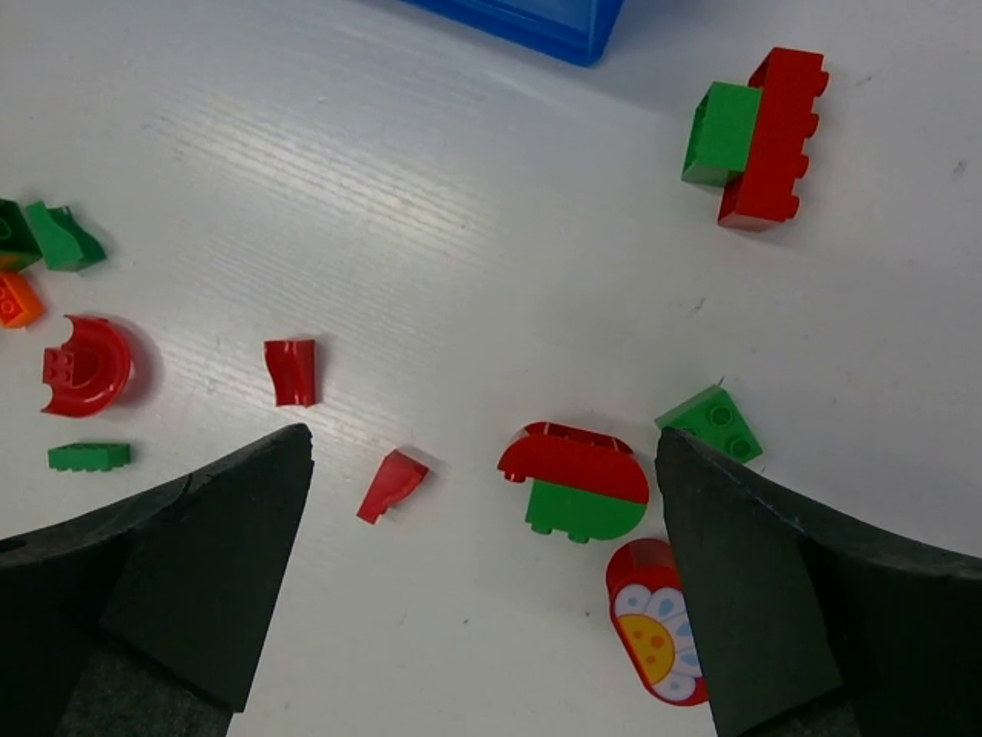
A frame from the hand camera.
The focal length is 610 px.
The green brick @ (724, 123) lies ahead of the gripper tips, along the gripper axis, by 14 cm.
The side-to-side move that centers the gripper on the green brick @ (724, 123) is 9 cm to the right.
